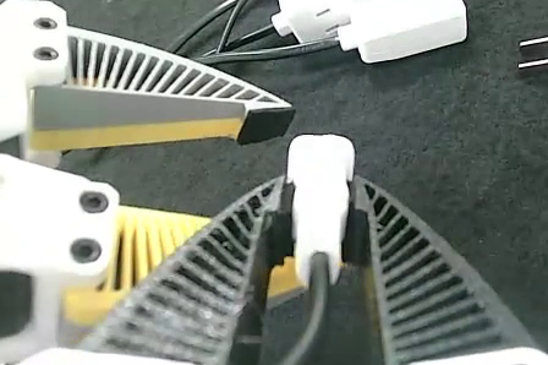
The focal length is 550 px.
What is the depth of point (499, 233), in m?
0.190
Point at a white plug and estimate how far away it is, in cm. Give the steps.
Pixel: (322, 156)
Edges: (292, 208), (347, 211)
Size in pixels = √((347 − 292)² + (211 − 208)²) = 55 px
Real size ≈ 1.2 cm
Distance = focal length × real size ÷ size in pixels = 550 × 1.2 ÷ 55 = 12.0 cm
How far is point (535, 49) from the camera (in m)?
0.224
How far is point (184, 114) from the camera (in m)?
0.153
